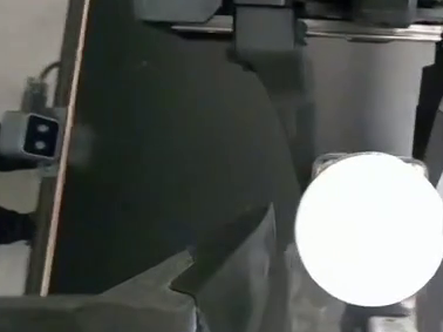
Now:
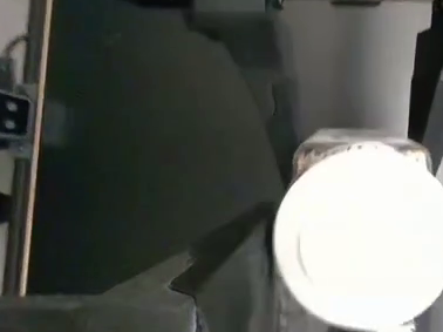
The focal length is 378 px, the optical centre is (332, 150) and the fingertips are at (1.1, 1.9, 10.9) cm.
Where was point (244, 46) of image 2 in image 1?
[273, 76]
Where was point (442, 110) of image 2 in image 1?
[440, 136]
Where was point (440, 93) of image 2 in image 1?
[438, 121]
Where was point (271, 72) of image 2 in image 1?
[296, 98]
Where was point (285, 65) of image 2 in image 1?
[307, 92]
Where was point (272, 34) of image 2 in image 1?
[297, 66]
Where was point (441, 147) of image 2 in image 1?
[440, 165]
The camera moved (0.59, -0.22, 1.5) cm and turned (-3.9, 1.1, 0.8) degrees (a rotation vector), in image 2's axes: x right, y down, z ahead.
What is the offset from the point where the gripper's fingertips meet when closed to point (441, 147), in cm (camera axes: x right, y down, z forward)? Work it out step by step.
In image 1: (440, 165)
Lens distortion: small
Without the rotation = (440, 165) rotated by (3.9, -1.1, -0.8) degrees = (432, 138)
Shift in x = 432 - 441 = -9 px, too small to triangulate
Depth by eye ≈ 14.0 cm
Right of the camera = (x - centre x) · depth / focal length = (441 - 332) · 14.0 / 378 = 4.0 cm
Down from the camera = (y - centre y) · depth / focal length = (147 - 150) · 14.0 / 378 = -0.1 cm
From the fingertips = (right, down, depth) - fingertips = (4.0, -0.1, 14.0) - (1.1, 1.9, 10.9) = (2.9, -2.0, 3.1) cm
Would closing now pinch that exact spot? no
